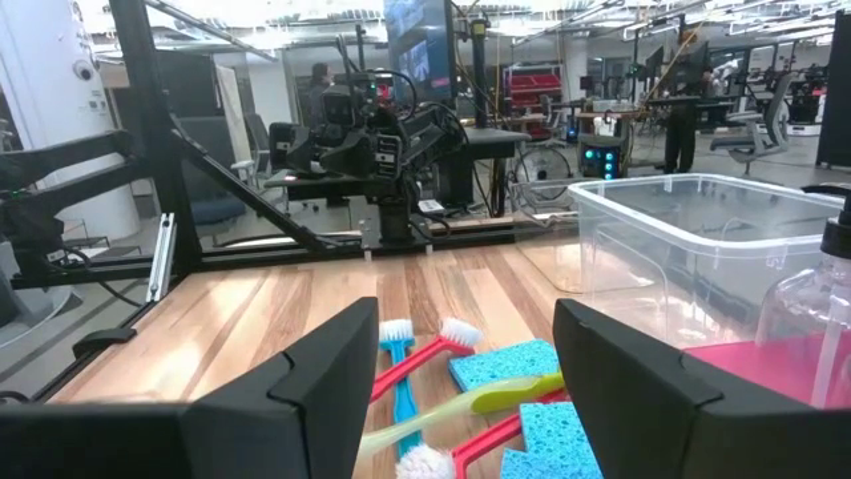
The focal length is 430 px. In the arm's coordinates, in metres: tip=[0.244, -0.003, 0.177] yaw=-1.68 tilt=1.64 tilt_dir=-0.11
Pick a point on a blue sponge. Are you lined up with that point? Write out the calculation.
Blue sponge: at (527, 358)
Spot straight below the gripper: below the image
Error right in the image ≈ 0.076 m
Error up in the image ≈ 0.259 m
Image right, in the arm's axes = (cos(yaw), sin(yaw)) = (cos(-1.68), sin(-1.68)) = (-0.109, -0.994)
Image up, in the arm's axes = (-sin(yaw), cos(yaw)) = (0.994, -0.109)
Move = error right · image right + error up · image up = 0.076 · (-0.109, -0.994) + 0.259 · (0.994, -0.109) = (0.249, -0.104) m
Goal = tip + move = (0.244, -0.003) + (0.249, -0.104) = (0.493, -0.107) m
Length of the move = √(0.249² + (-0.104)²) = 0.270 m
Lined up (within 0.02 m)? 0.270 ≥ 0.02, so no
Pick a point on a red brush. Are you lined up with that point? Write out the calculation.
Red brush: at (459, 337)
Spot straight below the gripper: below the image
Error right in the image ≈ 0.015 m
Error up in the image ≈ 0.289 m
Image right, in the arm's axes = (cos(yaw), sin(yaw)) = (cos(-1.68), sin(-1.68)) = (-0.109, -0.994)
Image up, in the arm's axes = (-sin(yaw), cos(yaw)) = (0.994, -0.109)
Move = error right · image right + error up · image up = 0.015 · (-0.109, -0.994) + 0.289 · (0.994, -0.109) = (0.286, -0.046) m
Goal = tip + move = (0.244, -0.003) + (0.286, -0.046) = (0.530, -0.049) m
Length of the move = √(0.286² + (-0.046)²) = 0.290 m
Lined up (within 0.02 m)? 0.290 ≥ 0.02, so no
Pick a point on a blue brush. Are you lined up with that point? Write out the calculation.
Blue brush: at (394, 330)
Spot straight below the gripper: below the image
Error right in the image ≈ -0.053 m
Error up in the image ≈ 0.306 m
Image right, in the arm's axes = (cos(yaw), sin(yaw)) = (cos(-1.68), sin(-1.68)) = (-0.109, -0.994)
Image up, in the arm's axes = (-sin(yaw), cos(yaw)) = (0.994, -0.109)
Move = error right · image right + error up · image up = -0.053 · (-0.109, -0.994) + 0.306 · (0.994, -0.109) = (0.310, 0.019) m
Goal = tip + move = (0.244, -0.003) + (0.310, 0.019) = (0.554, 0.016) m
Length of the move = √(0.310² + 0.019²) = 0.311 m
Lined up (within 0.02 m)? 0.311 ≥ 0.02, so no
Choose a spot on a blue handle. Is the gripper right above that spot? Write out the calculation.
Blue handle: at (406, 406)
Spot straight below the gripper: below the image
Error right in the image ≈ -0.037 m
Error up in the image ≈ 0.210 m
Image right, in the arm's axes = (cos(yaw), sin(yaw)) = (cos(-1.68), sin(-1.68)) = (-0.109, -0.994)
Image up, in the arm's axes = (-sin(yaw), cos(yaw)) = (0.994, -0.109)
Move = error right · image right + error up · image up = -0.037 · (-0.109, -0.994) + 0.210 · (0.994, -0.109) = (0.213, 0.014) m
Goal = tip + move = (0.244, -0.003) + (0.213, 0.014) = (0.457, 0.011) m
Length of the move = √(0.213² + 0.014²) = 0.213 m
Lined up (within 0.02 m)? 0.213 ≥ 0.02, so no
